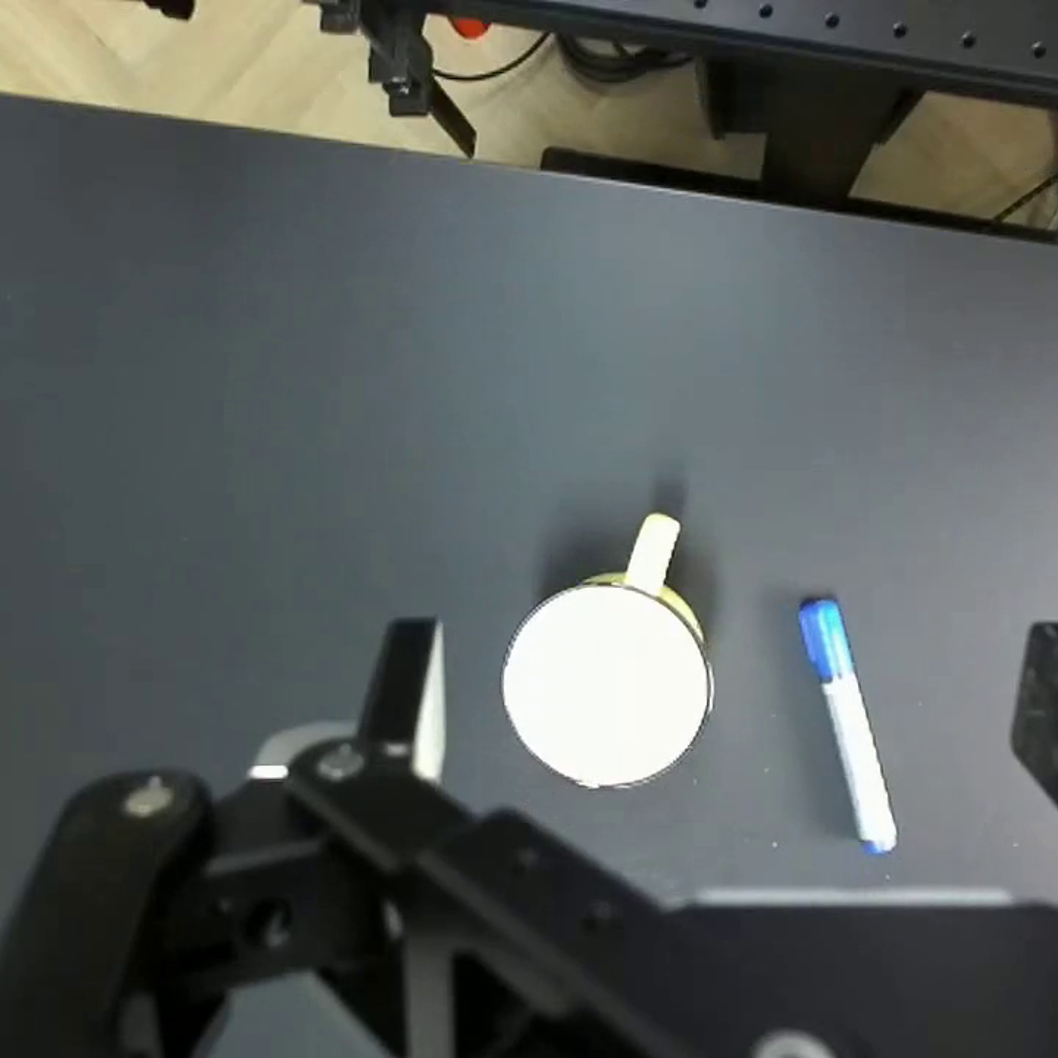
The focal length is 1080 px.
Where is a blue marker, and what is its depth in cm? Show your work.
Pixel: (819, 614)
Endpoints: (815, 600), (880, 853)
Size in pixels = √((880 − 815)² + (853 − 600)²) = 261 px
Real size ≈ 13.3 cm
Depth = focal length × real size / size in pixels = 1080 × 13.3 / 261 = 55.0 cm
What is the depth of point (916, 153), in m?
1.229
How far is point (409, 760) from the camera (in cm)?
12.0
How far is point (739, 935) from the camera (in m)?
0.087
